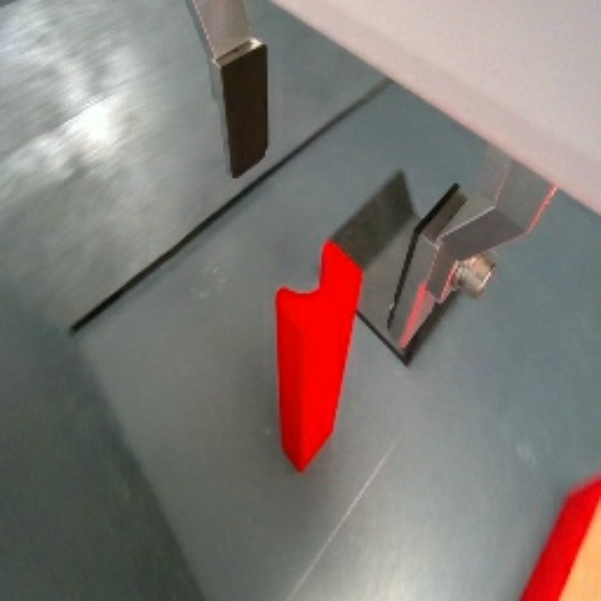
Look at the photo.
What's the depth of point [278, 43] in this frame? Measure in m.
0.424 m

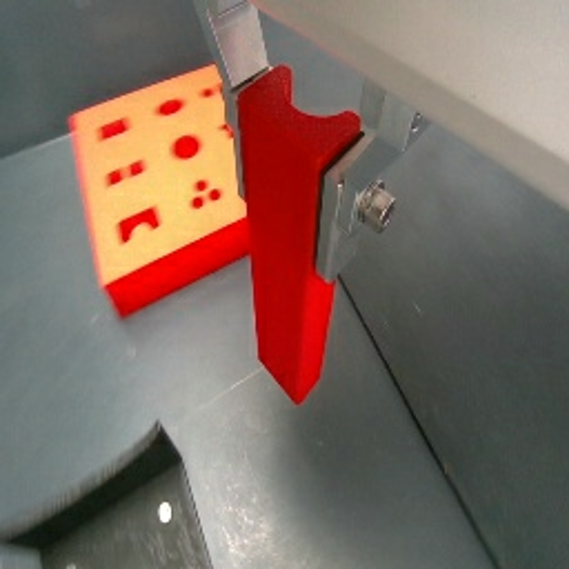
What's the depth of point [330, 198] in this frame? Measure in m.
0.117 m

